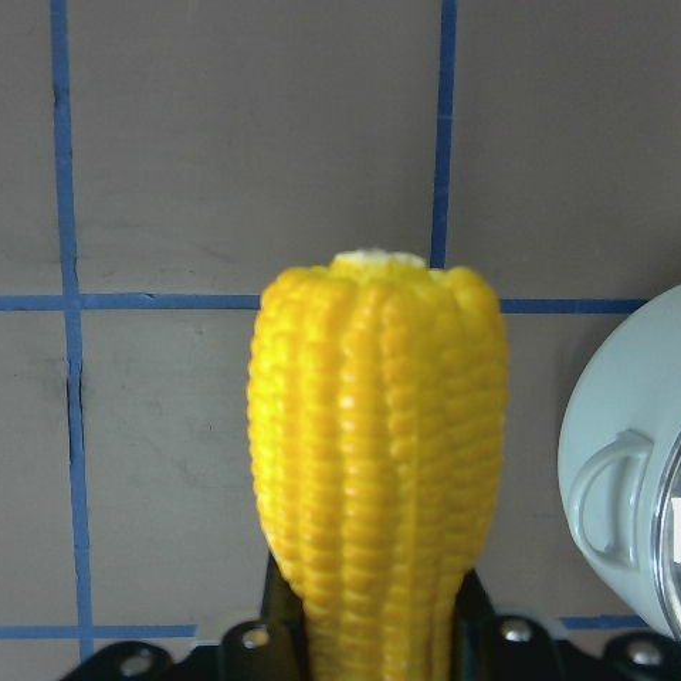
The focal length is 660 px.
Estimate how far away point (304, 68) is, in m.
0.410
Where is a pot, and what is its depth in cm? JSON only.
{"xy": [622, 453], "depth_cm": 33.5}
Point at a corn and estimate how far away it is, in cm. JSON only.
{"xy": [378, 453], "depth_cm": 11.5}
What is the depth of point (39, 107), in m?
0.405
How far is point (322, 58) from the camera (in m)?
0.409
